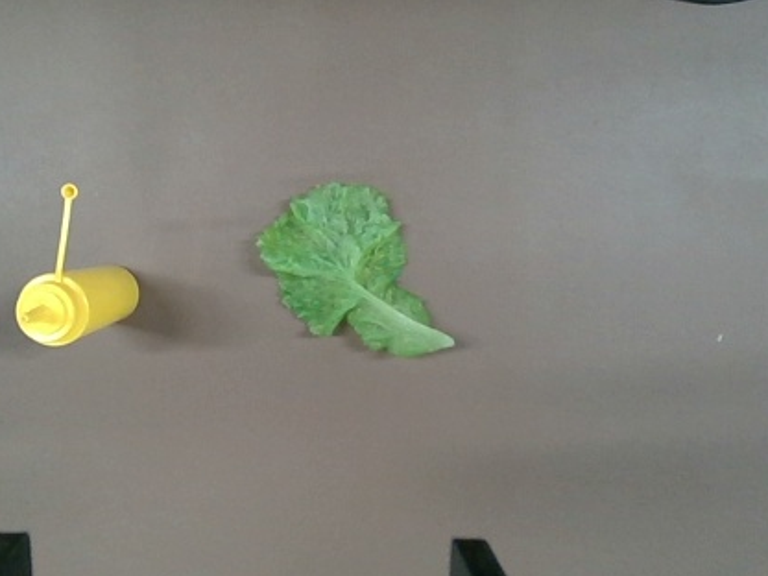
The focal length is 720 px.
**Is pulling the yellow squeeze bottle at <61, 305> to the right in the photo a way to move it away from the green lettuce leaf?
1. yes
2. no**
2

**Would pushing the green lettuce leaf to the left, as seen from the camera, move it toward the yellow squeeze bottle at <61, 305>?
1. no
2. yes**
2

